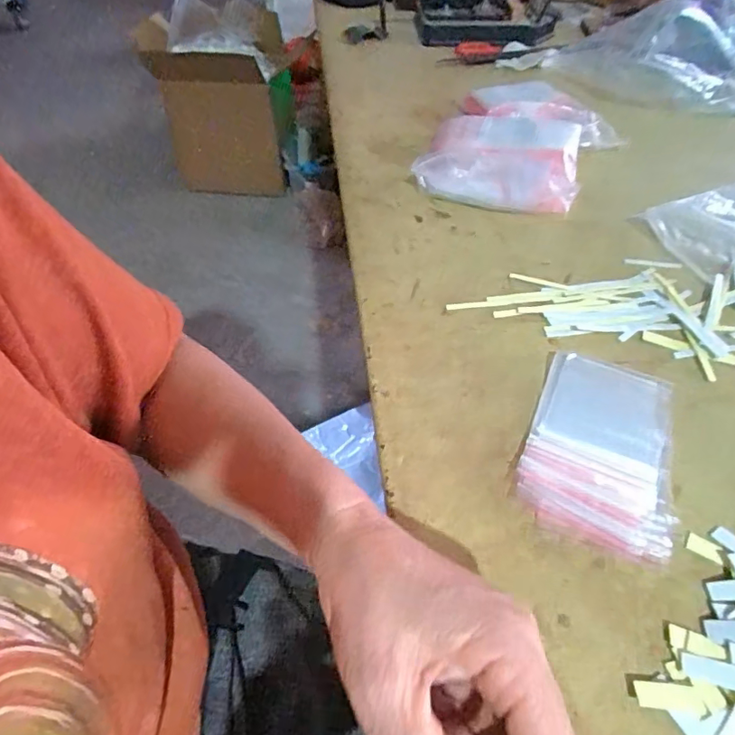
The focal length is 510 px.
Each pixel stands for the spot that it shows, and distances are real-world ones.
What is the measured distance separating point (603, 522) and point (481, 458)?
0.076 meters

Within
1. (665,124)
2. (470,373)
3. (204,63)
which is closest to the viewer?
(470,373)

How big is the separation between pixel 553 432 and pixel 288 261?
1.483 m

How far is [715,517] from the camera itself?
0.291 metres

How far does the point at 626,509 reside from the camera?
28.7cm

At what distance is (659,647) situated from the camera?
0.245 meters

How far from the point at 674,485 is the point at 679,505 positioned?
0.51 inches

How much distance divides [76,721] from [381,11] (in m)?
1.094

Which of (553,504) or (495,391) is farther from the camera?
(495,391)

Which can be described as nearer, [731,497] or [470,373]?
[731,497]

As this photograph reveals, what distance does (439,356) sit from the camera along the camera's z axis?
0.380 metres

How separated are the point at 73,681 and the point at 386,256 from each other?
37.3 cm

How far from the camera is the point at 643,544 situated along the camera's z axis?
27.6cm

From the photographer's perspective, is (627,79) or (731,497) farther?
(627,79)

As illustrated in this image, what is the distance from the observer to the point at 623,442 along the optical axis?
0.319m

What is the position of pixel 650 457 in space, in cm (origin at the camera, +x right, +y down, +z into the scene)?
(17.4, 5.5, 31.4)

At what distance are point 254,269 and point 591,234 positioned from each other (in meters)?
1.301

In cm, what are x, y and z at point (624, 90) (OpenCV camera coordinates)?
(32.7, -35.2, 65.0)

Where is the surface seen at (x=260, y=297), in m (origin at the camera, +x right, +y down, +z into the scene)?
(-0.336, -0.220, 1.605)

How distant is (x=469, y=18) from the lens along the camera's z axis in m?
0.825

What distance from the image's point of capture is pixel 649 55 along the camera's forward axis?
60.9 centimetres

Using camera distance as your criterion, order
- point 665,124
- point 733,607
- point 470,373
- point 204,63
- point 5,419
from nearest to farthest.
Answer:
point 5,419
point 733,607
point 470,373
point 665,124
point 204,63

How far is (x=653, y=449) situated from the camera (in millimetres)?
318
